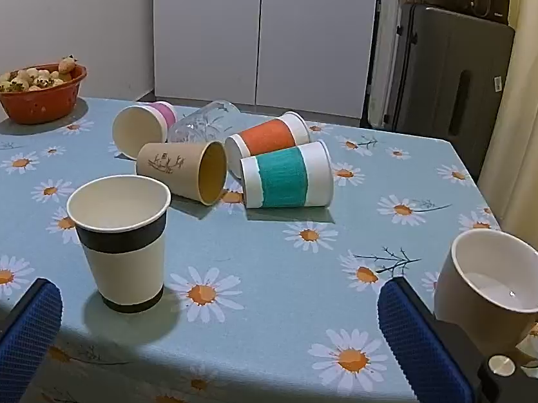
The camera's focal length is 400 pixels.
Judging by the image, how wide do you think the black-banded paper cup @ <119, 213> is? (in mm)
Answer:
61 mm.
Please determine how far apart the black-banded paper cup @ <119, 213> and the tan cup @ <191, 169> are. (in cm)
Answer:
12.6 cm.
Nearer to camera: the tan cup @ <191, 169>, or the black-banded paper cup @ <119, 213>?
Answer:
The black-banded paper cup.
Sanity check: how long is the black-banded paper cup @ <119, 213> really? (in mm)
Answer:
106 mm.
